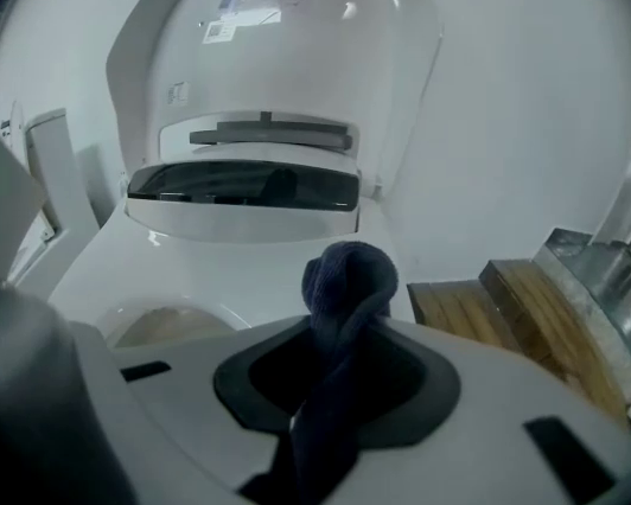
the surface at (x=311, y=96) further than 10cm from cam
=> Yes.
